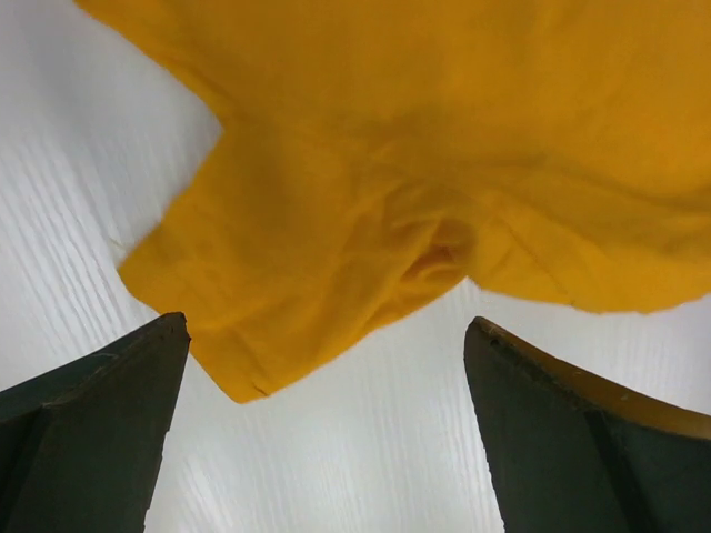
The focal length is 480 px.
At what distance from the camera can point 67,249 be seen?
7.22 inches

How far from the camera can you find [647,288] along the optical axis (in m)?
0.25

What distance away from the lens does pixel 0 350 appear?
193 millimetres

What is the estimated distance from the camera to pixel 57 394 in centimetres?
8.2

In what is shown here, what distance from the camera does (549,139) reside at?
0.20m

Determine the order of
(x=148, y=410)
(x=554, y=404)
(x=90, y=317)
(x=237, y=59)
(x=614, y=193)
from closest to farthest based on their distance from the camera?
(x=554, y=404) → (x=148, y=410) → (x=237, y=59) → (x=90, y=317) → (x=614, y=193)

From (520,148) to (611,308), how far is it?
3.93 inches

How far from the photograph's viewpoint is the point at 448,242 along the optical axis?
0.21m

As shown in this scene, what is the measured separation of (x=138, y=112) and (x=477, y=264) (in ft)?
0.50

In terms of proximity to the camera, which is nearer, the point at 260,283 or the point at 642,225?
the point at 260,283

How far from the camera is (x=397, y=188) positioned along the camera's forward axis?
199 millimetres

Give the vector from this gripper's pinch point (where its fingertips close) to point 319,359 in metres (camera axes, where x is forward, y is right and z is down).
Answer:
(0.073, -0.006, 0.024)

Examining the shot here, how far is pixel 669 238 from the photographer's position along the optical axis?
0.24 m

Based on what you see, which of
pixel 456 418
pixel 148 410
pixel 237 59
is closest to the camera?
pixel 148 410

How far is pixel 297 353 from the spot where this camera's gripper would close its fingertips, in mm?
75

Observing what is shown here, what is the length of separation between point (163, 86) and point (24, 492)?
5.69 inches

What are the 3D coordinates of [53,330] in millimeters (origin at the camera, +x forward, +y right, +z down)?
(194, -129, 27)

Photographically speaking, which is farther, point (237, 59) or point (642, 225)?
point (642, 225)

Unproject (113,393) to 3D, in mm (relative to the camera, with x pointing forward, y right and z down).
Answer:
(97, -51, 27)

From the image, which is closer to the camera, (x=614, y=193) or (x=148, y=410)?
(x=148, y=410)

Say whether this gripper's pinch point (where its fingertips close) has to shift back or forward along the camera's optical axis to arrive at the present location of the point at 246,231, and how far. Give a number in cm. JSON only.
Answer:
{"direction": "forward", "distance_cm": 4.5}

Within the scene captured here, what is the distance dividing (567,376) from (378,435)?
0.556 ft

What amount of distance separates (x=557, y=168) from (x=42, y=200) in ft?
0.69

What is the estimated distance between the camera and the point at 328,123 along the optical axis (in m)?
0.18

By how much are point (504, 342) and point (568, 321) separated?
0.477ft

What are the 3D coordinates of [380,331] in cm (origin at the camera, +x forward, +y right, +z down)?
(22.7, 1.1, 3.0)

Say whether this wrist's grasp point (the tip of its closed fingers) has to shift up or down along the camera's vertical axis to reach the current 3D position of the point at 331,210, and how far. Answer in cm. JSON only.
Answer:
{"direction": "up", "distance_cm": 4.2}
